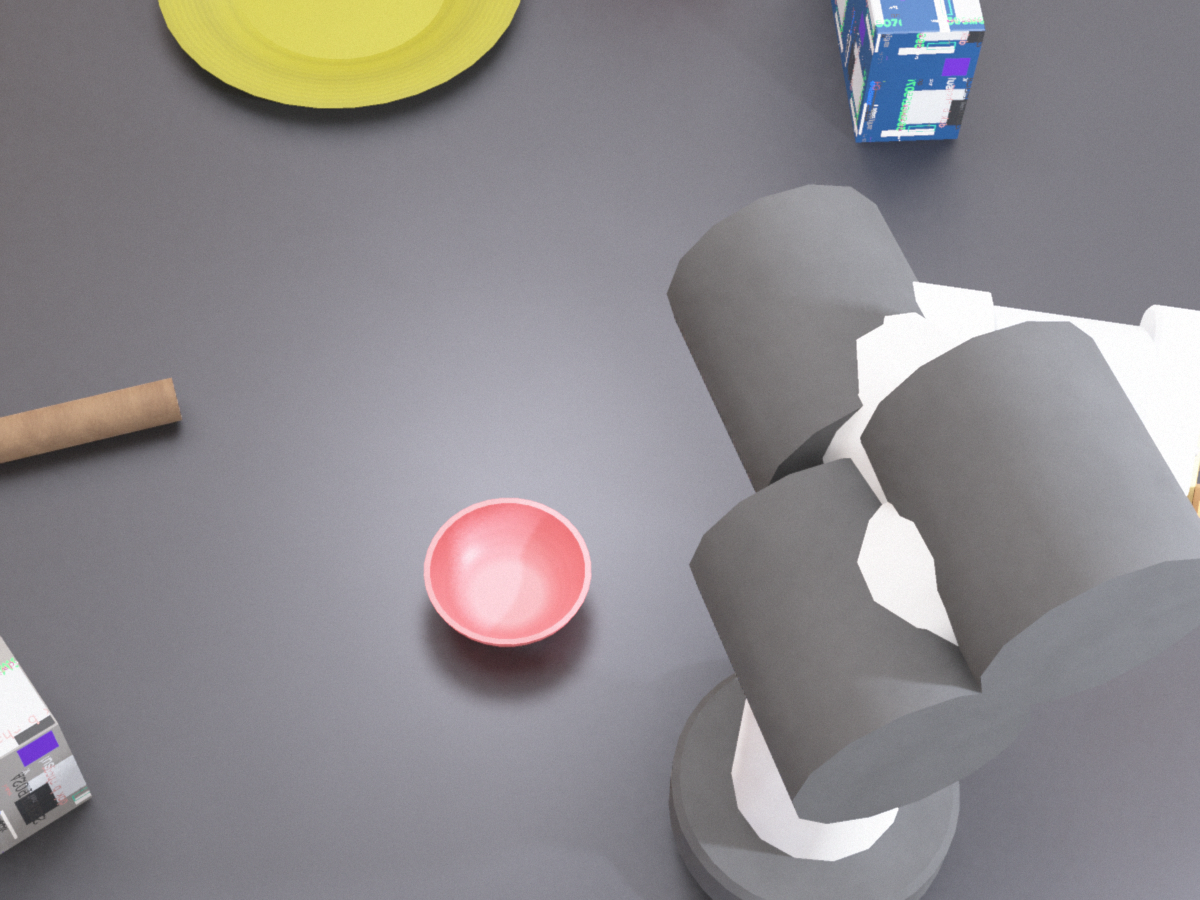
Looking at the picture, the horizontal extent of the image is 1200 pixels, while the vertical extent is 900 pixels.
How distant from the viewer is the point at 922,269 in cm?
125.4

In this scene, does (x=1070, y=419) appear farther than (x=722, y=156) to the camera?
No

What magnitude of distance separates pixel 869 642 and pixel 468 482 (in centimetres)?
37.2

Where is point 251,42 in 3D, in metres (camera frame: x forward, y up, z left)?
(1.327, 0.260, 0.222)

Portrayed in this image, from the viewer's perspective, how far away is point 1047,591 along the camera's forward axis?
796mm

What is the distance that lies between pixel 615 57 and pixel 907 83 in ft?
0.640

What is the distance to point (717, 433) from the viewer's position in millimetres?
1188

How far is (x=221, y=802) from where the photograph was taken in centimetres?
106.1

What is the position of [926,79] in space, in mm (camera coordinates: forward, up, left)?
(1259, 224, -198)

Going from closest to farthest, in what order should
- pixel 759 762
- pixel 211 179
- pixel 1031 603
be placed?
pixel 1031 603
pixel 759 762
pixel 211 179

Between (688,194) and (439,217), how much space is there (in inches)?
6.04

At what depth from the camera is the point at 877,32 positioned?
1223 millimetres

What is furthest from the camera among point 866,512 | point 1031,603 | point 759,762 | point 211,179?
point 211,179

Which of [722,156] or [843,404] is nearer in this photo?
[843,404]

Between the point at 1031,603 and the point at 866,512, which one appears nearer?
the point at 1031,603

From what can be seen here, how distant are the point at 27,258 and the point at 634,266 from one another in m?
0.362

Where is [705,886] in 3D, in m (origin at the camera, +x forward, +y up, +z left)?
(1.032, -0.216, -0.052)

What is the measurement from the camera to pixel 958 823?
41.93 inches

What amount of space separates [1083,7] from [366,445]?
1.870 feet

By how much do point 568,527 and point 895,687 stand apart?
31.8 cm

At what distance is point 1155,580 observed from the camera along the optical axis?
2.643 feet

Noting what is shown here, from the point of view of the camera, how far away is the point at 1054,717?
109.8cm

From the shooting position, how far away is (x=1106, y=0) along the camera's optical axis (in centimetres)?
137.7
